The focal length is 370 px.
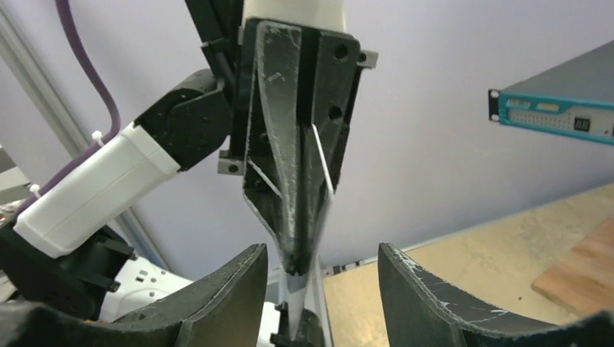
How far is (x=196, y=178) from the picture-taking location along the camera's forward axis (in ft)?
2.235

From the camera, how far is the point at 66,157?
2.240ft

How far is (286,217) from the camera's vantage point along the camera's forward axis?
16.9cm

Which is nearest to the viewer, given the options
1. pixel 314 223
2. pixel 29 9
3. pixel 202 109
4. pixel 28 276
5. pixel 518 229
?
pixel 314 223

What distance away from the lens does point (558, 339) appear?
0.119ft

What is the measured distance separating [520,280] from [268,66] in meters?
0.572

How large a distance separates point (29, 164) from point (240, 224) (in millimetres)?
403

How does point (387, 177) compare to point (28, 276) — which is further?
point (387, 177)

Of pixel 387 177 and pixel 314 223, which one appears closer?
pixel 314 223

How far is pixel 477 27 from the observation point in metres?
0.596

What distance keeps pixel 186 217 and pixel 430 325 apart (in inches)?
27.43

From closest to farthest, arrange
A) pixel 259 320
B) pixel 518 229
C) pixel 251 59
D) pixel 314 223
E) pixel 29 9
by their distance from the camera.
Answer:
pixel 259 320 → pixel 314 223 → pixel 251 59 → pixel 29 9 → pixel 518 229

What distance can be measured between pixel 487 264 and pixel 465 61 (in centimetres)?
35.5

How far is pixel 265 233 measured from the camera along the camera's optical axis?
0.740m

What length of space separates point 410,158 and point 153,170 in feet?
1.619

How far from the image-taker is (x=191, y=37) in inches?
22.66

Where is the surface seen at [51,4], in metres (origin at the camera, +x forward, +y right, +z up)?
(0.546, -0.364, 0.240)

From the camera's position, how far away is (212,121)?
290mm

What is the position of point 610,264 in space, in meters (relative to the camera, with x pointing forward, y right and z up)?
(0.521, 0.460, -0.138)

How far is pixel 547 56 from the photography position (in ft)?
2.033

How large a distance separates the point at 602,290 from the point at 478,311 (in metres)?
0.581

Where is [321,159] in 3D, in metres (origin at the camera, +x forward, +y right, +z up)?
(0.183, 0.008, 0.007)

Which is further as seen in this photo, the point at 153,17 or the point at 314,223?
the point at 153,17
